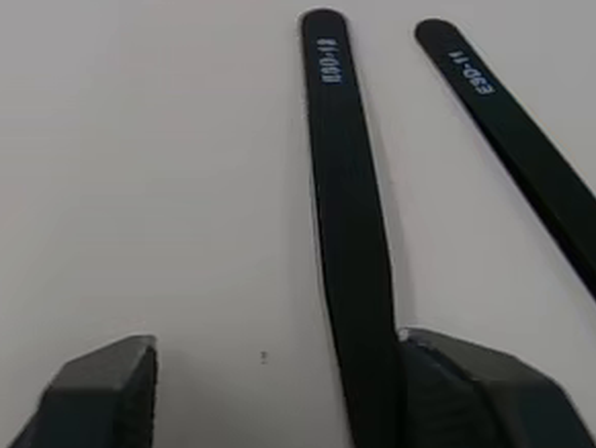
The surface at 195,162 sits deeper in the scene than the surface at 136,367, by 4.3 cm.
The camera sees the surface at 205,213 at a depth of 12.0 cm.
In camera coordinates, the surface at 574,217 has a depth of 12.2 cm.
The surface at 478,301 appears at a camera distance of 11.3 cm.
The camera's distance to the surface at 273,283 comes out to 11.2 cm.
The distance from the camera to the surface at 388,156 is 13.1 cm.
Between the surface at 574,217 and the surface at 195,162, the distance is 5.7 cm.
